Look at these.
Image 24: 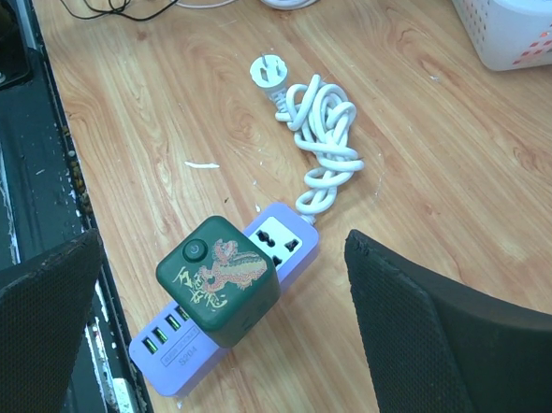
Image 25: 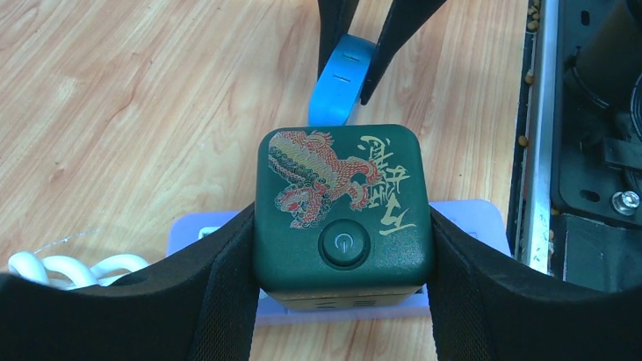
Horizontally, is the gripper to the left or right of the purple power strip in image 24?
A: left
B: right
B
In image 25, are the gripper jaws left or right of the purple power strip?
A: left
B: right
A
